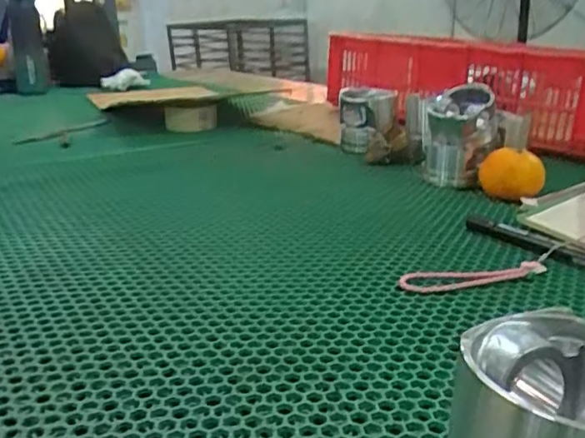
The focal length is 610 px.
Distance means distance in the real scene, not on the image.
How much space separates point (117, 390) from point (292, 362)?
111 mm

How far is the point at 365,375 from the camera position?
0.39 meters

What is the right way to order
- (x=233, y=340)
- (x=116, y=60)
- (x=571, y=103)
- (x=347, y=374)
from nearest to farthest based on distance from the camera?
(x=347, y=374) → (x=233, y=340) → (x=571, y=103) → (x=116, y=60)

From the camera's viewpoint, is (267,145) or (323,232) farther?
(267,145)

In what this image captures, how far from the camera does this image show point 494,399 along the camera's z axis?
24.9 centimetres

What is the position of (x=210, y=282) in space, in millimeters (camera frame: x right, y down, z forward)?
(-69, 54, 512)

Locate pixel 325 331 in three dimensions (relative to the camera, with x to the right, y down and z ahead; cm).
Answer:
(2.4, 8.1, 43.5)

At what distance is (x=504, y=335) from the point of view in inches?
10.67

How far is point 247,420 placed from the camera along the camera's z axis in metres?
0.34

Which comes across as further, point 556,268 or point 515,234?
point 515,234

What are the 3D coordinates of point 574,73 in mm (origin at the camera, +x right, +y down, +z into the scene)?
(421, -217, 905)

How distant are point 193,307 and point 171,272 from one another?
0.217 ft

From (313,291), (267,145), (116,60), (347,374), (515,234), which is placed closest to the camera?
(347,374)

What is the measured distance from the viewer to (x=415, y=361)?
401mm

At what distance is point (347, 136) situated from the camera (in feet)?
3.16

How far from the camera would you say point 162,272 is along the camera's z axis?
0.53 meters

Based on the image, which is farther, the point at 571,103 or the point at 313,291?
the point at 571,103

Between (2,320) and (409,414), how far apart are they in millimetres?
307

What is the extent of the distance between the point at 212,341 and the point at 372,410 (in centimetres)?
12.8

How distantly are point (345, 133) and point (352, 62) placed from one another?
264 mm

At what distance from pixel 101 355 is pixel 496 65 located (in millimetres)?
810

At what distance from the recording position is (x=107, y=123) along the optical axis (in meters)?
1.18

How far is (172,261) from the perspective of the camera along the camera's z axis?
0.55m
